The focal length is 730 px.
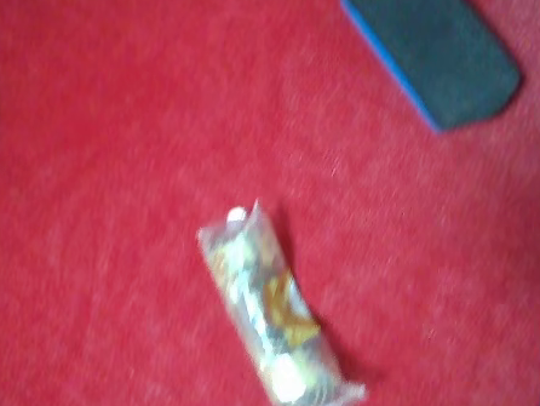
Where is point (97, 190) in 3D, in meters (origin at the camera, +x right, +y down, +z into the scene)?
(-0.110, -0.008, 0.465)

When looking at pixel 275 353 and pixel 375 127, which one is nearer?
pixel 275 353

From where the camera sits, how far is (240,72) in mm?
467

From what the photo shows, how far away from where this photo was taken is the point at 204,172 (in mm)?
462

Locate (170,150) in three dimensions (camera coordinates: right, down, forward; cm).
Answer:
(-6.4, -3.3, 46.5)

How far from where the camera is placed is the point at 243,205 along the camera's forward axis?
45.9cm

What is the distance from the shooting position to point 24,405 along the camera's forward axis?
453mm

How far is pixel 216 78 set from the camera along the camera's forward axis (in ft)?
1.534

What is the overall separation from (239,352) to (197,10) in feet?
0.715

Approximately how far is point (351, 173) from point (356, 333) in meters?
0.098

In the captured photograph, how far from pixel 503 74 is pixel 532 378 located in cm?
17.7

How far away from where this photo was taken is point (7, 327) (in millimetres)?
459

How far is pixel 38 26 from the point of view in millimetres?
478

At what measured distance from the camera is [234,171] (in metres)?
0.461

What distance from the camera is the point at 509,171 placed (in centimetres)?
45.2

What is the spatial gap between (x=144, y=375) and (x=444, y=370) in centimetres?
18.1

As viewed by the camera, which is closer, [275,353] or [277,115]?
[275,353]

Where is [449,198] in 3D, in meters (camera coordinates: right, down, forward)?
(0.108, -0.003, 0.452)

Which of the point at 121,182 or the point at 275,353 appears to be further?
the point at 121,182

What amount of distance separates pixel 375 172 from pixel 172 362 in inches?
6.77
